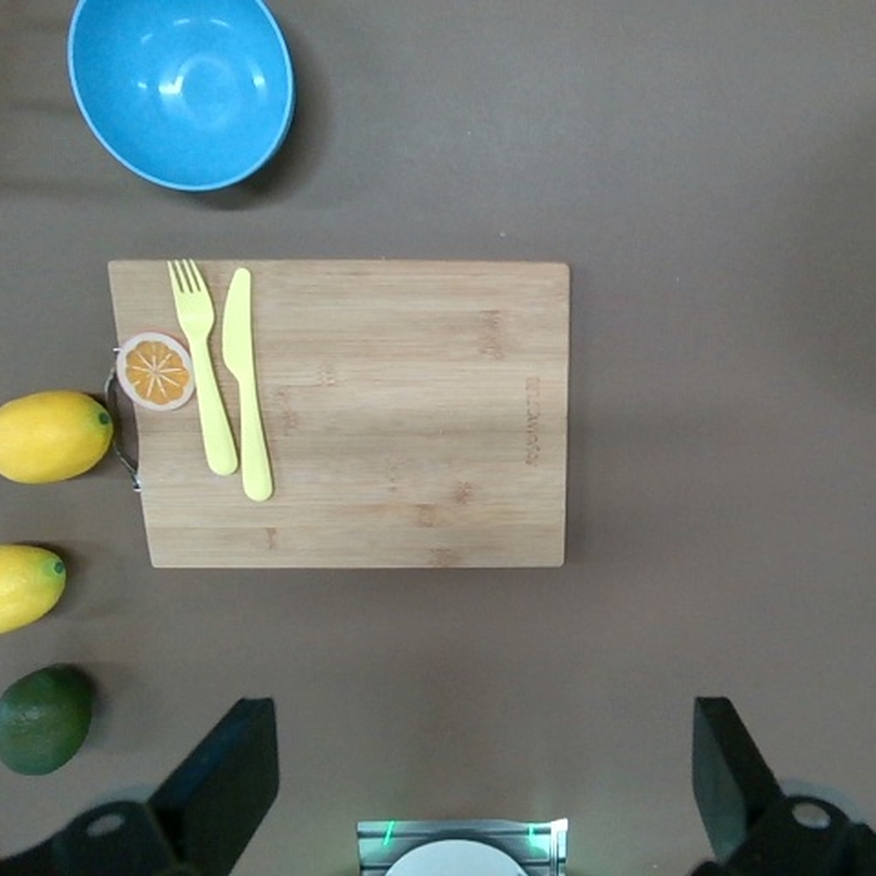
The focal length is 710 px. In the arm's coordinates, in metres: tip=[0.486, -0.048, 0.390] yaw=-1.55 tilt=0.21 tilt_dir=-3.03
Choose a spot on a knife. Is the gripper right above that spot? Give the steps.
Knife: at (236, 323)
Going straight down, the gripper lands at: (506, 381)
Gap right in the image ≈ -0.193 m
Gap up in the image ≈ 0.049 m
Image right, in the arm's axes = (cos(yaw), sin(yaw)) = (cos(-1.55), sin(-1.55)) = (0.021, -1.000)
Image up, in the arm's axes = (-sin(yaw), cos(yaw)) = (1.000, 0.021)
Move = gap right * image right + gap up * image up = -0.193 * (0.021, -1.000) + 0.049 * (1.000, 0.021) = (0.045, 0.194) m
Goal = tip + move = (0.486, -0.048) + (0.045, 0.194) = (0.531, 0.146) m
Length of the move = sqrt(0.045^2 + 0.194^2) = 0.199 m
Lined up (within 0.02 m)? 0.199 >= 0.02, so no
